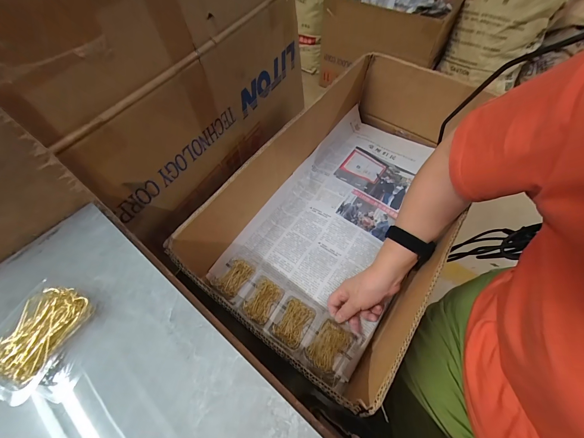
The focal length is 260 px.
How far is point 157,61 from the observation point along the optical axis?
1.214 ft

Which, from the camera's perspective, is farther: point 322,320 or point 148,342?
point 322,320

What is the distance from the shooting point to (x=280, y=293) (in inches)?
19.44

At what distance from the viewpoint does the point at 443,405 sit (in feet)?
1.110

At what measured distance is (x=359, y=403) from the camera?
269 millimetres

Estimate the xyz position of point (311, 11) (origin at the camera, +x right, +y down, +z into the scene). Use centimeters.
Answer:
(12.7, -131.5, 167.0)

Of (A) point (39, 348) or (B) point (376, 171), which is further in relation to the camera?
(B) point (376, 171)

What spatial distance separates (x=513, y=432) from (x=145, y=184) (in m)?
0.546

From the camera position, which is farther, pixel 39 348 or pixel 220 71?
pixel 220 71

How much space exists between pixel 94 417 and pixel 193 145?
1.273 ft

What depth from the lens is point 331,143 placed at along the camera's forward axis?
663 millimetres

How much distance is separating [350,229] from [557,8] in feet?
4.822

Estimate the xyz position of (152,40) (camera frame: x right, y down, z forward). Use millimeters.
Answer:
(-184, -236, 347)

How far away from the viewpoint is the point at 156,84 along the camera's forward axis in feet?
1.212

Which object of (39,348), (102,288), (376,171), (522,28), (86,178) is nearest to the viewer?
(39,348)

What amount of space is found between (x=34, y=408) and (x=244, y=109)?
517 mm

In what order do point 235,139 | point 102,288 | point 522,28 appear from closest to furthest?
point 102,288 → point 235,139 → point 522,28

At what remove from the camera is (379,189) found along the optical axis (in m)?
0.608

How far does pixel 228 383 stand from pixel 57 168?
276 millimetres

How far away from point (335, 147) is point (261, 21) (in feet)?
1.017

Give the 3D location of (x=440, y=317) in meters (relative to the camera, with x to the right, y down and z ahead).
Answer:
(0.231, 0.153, 0.409)

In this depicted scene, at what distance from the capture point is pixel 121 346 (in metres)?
0.233

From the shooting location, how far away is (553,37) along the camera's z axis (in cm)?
121.4
